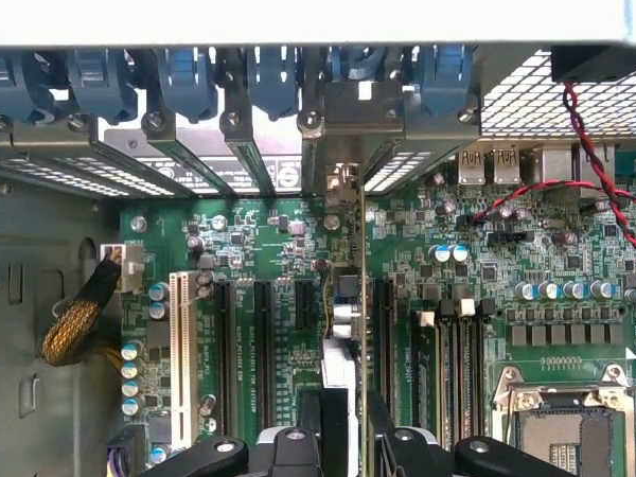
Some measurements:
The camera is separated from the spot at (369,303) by 0.215 m.
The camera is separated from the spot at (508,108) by 0.145 m.
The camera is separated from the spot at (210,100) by 0.099 m.
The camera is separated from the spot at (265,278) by 0.216 m.
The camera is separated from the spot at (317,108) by 0.107 m.
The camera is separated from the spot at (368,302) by 0.215 m.
